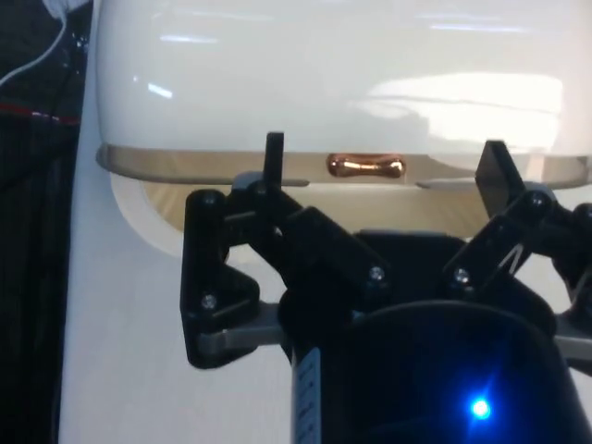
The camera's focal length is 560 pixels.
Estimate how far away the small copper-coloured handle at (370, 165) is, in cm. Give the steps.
Physical size ≈ 4.3 cm
Opposite edges: (326, 165), (404, 166)
Size in pixels = √((404 − 326)² + (166 − 165)²) = 78 px
Distance from the camera = focal length × physical size / size in pixels = 560 × 4.3 / 78 = 30.9 cm
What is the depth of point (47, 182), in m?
1.298
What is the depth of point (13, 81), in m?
1.313
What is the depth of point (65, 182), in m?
1.299
